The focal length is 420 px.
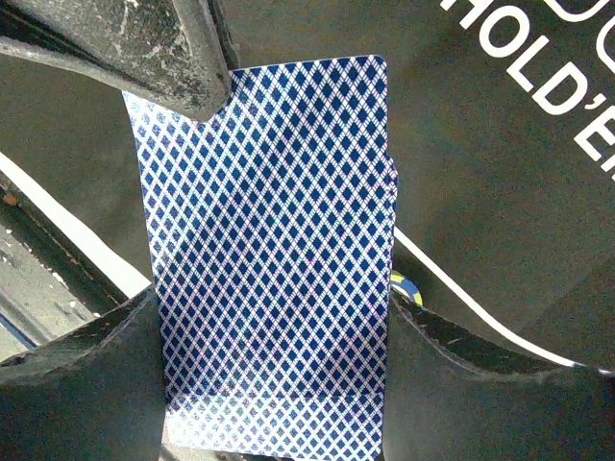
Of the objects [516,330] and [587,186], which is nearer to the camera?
[587,186]

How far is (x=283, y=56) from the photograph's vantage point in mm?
215

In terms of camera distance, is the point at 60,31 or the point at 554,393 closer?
the point at 554,393

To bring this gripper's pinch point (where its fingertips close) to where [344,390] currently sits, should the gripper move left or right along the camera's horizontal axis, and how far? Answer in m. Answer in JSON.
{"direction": "right", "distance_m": 0.024}

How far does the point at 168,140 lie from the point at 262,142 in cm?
2.4

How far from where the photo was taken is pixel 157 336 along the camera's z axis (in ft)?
0.36

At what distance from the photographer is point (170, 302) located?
11.1cm

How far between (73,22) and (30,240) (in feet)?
0.79

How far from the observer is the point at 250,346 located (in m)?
0.11

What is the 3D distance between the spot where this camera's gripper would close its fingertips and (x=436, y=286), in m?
0.13

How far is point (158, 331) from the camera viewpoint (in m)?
0.11

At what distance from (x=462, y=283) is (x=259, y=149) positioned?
0.18 metres

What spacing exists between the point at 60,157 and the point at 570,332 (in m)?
0.32

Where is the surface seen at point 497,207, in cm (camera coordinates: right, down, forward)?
(10.1, -1.2, 23.0)

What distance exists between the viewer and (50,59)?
0.246 feet

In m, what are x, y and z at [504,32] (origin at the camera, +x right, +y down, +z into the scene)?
(0.093, -0.095, 0.205)

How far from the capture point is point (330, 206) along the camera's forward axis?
0.10 meters

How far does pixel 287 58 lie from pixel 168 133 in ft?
0.44

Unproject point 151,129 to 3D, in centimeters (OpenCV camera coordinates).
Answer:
(-4.0, -2.6, 10.1)

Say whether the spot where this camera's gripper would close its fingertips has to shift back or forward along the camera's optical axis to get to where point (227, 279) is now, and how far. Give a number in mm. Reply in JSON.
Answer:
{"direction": "back", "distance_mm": 40}

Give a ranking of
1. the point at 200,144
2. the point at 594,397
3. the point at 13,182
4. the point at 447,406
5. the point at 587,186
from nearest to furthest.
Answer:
1. the point at 594,397
2. the point at 447,406
3. the point at 200,144
4. the point at 587,186
5. the point at 13,182

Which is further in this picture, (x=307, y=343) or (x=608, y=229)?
(x=608, y=229)

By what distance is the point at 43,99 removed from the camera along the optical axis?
231mm

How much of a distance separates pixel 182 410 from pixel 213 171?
71 millimetres

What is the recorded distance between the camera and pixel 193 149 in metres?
0.10

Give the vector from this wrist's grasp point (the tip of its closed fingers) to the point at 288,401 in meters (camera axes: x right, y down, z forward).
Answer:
(0.008, 0.030, -0.032)

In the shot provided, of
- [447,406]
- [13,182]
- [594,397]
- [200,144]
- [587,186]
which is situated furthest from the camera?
[13,182]
